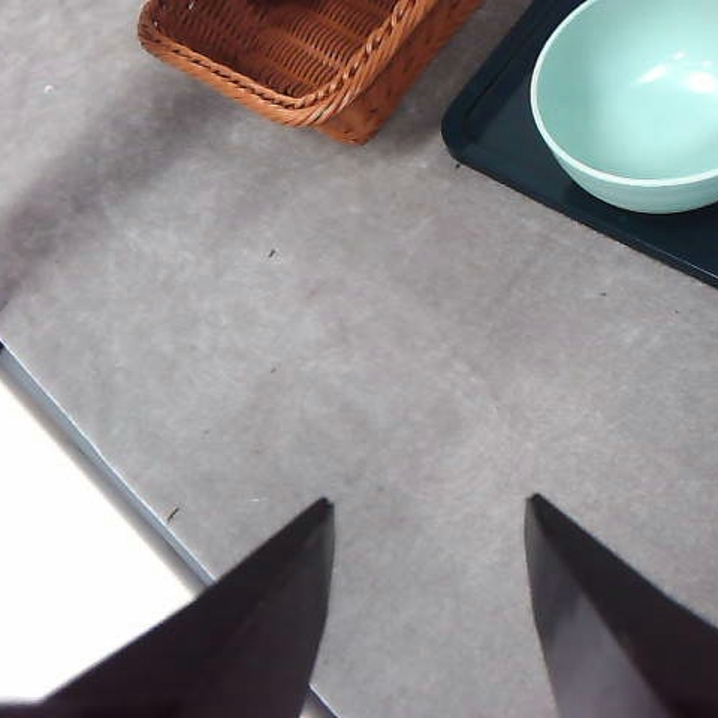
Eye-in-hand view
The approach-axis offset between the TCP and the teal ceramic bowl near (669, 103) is 26.9 cm.
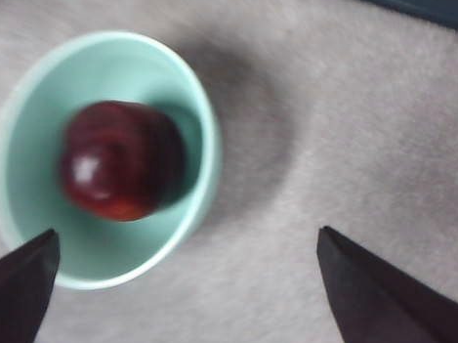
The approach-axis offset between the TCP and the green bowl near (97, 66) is 13.6 cm.
